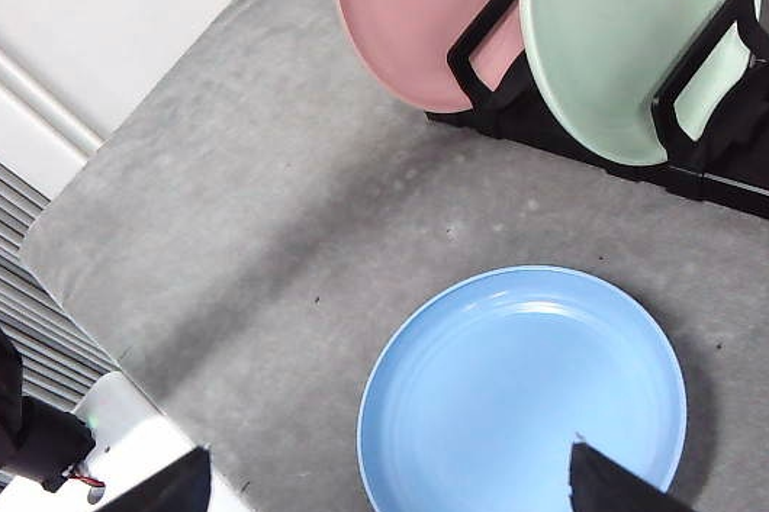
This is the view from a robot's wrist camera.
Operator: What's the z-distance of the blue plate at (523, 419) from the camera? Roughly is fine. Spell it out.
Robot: Forty centimetres
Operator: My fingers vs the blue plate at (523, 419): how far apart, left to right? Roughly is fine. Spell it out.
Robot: Right by eight centimetres
